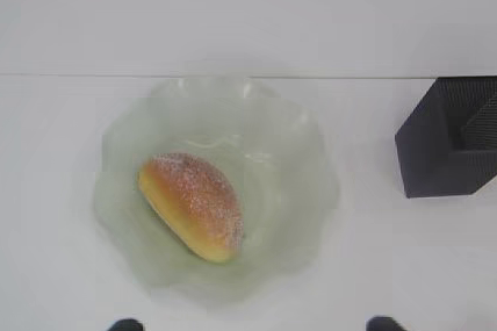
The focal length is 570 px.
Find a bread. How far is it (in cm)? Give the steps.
Location: (188, 192)
Edges: (157, 156), (238, 249)
Span in pixels = √((238 - 157)² + (249 - 156)²) = 123 px
True span ≈ 11.1 cm
Distance from the camera = focal length · true span / span in pixels = 570 · 11.1 / 123 = 51.4 cm
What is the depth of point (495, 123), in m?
0.524
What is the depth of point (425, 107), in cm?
52.1
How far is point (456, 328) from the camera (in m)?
0.536
